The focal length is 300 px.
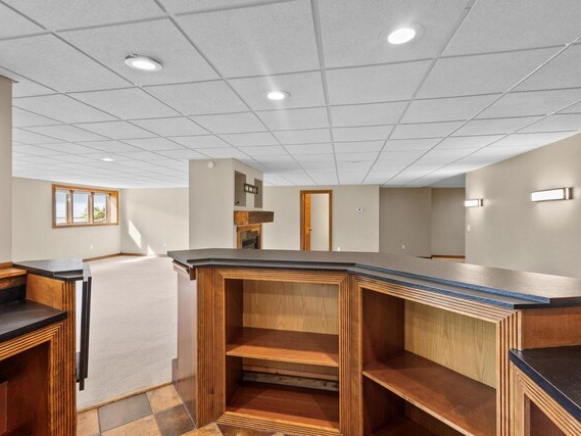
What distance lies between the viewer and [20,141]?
3537 millimetres

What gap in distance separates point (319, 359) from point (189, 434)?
3.13 ft

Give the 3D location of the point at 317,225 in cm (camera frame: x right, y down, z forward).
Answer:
(87, 24, 1016)

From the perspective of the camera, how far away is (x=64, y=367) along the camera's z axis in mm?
1603

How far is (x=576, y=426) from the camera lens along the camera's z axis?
79cm

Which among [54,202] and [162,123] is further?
[54,202]

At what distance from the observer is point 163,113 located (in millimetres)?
2660

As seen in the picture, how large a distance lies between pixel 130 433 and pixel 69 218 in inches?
331

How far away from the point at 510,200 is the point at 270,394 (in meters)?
4.62

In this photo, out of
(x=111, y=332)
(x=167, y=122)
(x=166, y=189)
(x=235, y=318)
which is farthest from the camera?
(x=166, y=189)

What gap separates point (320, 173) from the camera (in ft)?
21.0

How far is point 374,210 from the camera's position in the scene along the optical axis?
8873 millimetres

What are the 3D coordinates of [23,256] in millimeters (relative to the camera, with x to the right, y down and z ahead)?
(-6441, 937, 7144)

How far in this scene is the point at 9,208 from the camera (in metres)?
1.98

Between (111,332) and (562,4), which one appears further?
(111,332)

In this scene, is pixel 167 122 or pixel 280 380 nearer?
pixel 280 380

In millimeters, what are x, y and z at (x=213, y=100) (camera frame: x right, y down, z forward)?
(-607, -928, 2386)

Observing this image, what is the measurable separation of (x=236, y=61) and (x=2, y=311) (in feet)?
6.14

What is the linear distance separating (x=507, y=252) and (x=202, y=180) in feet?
16.0

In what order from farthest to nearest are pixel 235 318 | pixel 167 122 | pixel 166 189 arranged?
pixel 166 189 → pixel 167 122 → pixel 235 318

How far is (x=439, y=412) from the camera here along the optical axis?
135 centimetres

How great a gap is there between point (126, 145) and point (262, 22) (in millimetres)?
3089

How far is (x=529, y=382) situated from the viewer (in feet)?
3.26
